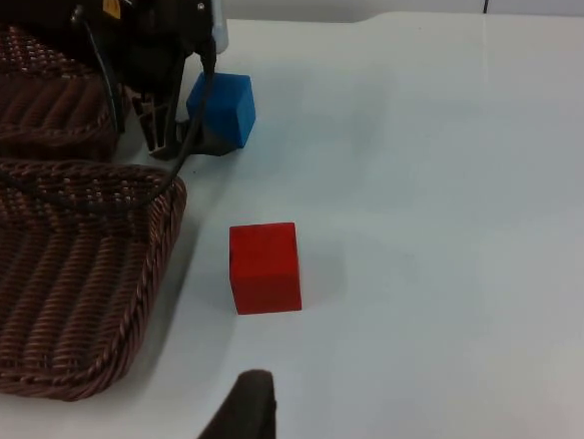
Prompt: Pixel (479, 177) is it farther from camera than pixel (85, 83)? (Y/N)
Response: N

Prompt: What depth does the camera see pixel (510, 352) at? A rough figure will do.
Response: 0.43 metres

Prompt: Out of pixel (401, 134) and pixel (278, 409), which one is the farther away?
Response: Pixel (401, 134)

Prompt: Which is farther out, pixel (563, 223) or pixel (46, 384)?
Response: Pixel (563, 223)

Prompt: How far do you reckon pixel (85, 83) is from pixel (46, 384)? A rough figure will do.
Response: 0.38 metres

